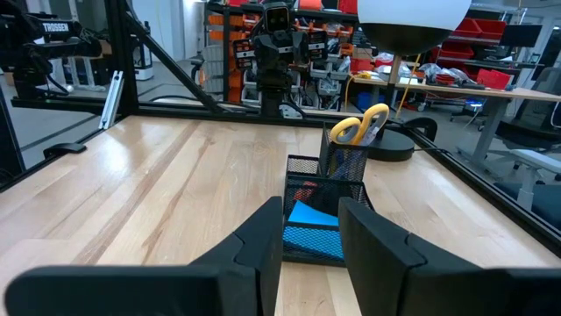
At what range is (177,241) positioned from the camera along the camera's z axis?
32.3 centimetres

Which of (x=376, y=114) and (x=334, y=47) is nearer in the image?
(x=376, y=114)

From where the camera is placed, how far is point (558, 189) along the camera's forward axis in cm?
131.6

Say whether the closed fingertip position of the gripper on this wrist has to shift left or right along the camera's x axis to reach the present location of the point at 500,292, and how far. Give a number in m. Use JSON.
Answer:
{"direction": "right", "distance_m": 0.018}

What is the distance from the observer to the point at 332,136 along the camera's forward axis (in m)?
0.368

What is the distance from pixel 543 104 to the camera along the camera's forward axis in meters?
2.552

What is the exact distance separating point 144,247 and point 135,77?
530mm

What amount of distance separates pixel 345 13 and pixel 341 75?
1.519 feet

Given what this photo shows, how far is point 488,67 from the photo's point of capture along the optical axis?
4.065 m

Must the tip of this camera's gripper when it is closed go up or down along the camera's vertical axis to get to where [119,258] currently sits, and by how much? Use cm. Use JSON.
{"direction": "down", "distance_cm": 8.5}

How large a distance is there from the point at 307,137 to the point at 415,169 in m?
0.251

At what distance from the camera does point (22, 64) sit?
65.0cm

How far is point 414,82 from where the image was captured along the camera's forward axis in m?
2.299

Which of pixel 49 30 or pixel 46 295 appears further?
pixel 49 30

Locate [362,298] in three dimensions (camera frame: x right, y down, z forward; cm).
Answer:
(2.3, 4.0, 8.2)

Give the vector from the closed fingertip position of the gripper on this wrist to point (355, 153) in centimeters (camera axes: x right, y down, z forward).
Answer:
(8.3, -2.7, 25.1)

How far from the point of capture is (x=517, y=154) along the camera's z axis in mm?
1303

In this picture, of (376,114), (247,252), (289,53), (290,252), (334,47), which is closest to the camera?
(247,252)

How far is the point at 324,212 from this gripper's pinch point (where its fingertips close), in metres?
0.287

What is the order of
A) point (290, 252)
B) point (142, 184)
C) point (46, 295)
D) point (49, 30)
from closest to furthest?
1. point (46, 295)
2. point (290, 252)
3. point (142, 184)
4. point (49, 30)

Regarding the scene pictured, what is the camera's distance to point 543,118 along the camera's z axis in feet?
8.467

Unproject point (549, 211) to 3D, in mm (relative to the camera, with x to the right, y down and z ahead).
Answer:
(1195, 229, 1248)

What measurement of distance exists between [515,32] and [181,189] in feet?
17.491

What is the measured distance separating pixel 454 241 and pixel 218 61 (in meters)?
2.699

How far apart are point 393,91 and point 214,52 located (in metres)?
2.441

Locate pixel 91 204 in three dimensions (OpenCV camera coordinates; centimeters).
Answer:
(-25.3, 6.0, 37.2)

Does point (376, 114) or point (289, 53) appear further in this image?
point (289, 53)
